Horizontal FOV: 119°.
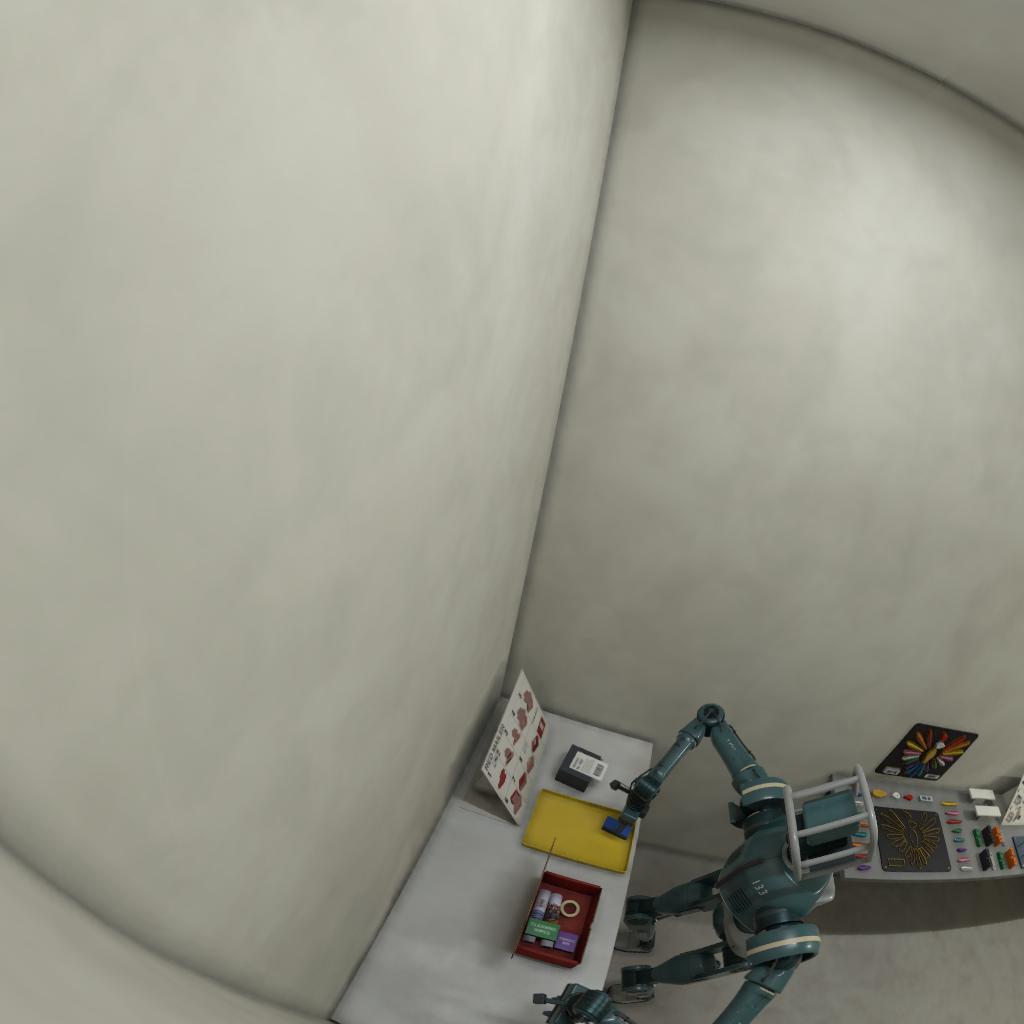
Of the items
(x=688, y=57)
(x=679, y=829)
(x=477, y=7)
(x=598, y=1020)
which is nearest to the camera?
(x=477, y=7)

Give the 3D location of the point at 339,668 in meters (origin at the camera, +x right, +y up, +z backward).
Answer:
(-0.178, -0.162, -0.473)

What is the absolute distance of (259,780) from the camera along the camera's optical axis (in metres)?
0.358

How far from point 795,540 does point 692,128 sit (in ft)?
3.608

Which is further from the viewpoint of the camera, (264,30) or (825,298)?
(825,298)

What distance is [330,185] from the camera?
256 mm

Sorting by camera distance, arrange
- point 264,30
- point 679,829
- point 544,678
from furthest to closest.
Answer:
1. point 679,829
2. point 544,678
3. point 264,30

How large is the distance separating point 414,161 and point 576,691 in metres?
1.653

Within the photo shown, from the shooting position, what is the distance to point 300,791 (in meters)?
0.437

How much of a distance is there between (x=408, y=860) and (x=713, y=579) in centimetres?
114.7

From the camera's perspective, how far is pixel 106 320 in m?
0.153

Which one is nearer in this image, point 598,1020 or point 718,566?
point 598,1020

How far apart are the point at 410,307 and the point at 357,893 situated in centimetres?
96.7

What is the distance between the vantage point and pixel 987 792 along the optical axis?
1.217m

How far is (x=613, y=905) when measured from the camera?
1079 mm

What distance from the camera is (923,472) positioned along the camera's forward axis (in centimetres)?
100.3

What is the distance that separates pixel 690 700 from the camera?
5.026 ft

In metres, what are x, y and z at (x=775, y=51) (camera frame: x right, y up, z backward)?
(0.637, 1.113, -0.697)

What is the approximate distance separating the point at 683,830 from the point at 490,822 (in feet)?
3.756

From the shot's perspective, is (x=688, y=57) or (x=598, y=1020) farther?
(x=688, y=57)

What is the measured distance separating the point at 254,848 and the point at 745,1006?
1.026m

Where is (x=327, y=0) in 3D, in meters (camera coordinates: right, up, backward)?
(-0.110, 0.304, -0.165)

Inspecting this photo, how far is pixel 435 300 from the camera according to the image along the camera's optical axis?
0.451 m
